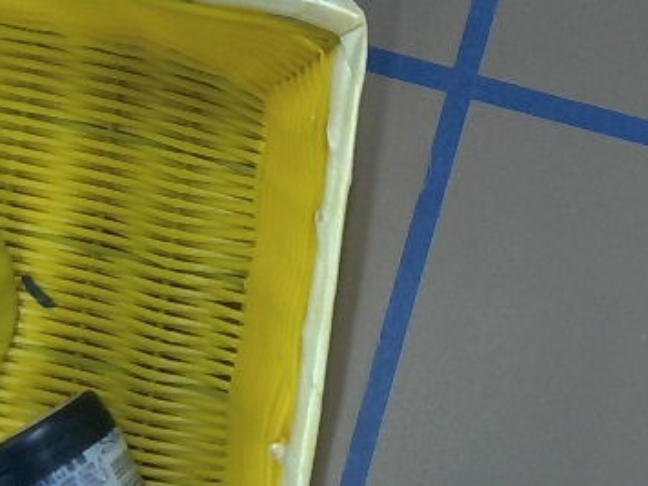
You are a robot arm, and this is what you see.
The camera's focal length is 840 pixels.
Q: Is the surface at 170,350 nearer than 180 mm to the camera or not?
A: no
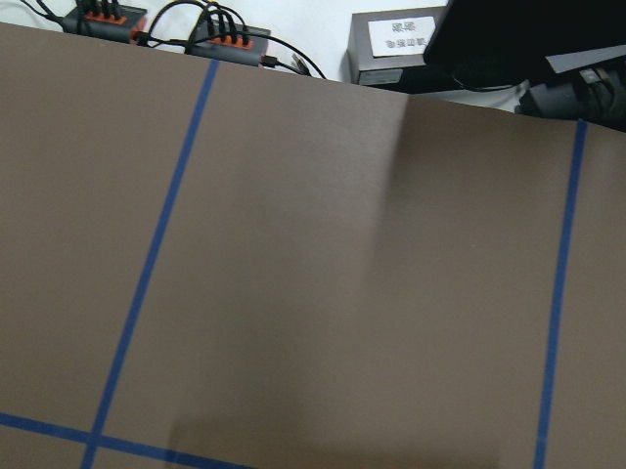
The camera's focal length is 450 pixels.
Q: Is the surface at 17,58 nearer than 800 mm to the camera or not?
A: yes
